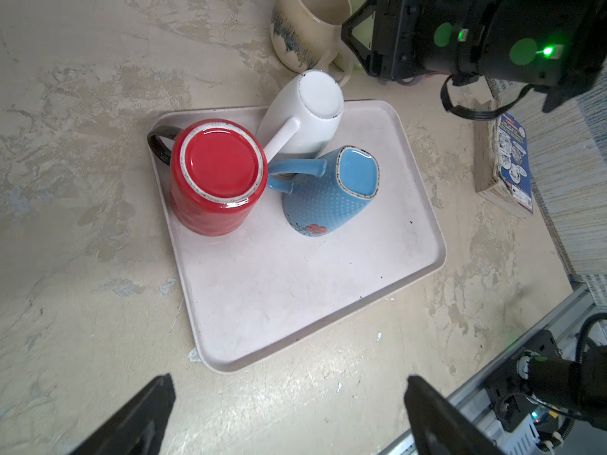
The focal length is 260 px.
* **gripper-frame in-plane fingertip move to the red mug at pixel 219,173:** 5.7 centimetres left, 2.8 centimetres up.
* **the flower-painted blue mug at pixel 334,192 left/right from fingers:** 4.0 centimetres right.
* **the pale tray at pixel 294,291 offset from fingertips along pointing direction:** 16.8 centimetres.
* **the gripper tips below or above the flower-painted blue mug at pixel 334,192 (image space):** Below.
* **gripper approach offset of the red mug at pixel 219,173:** 13.4 centimetres.
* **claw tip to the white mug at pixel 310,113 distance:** 20.2 centimetres.
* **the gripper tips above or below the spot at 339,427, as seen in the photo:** Above.
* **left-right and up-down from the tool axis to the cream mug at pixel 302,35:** 1.4 centimetres right, 14.1 centimetres up.
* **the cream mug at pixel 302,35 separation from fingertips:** 36.7 centimetres.
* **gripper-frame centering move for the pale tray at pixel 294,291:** 0.3 centimetres right, 11.5 centimetres down.
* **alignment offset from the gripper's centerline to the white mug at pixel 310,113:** 1.7 centimetres right, 6.4 centimetres up.
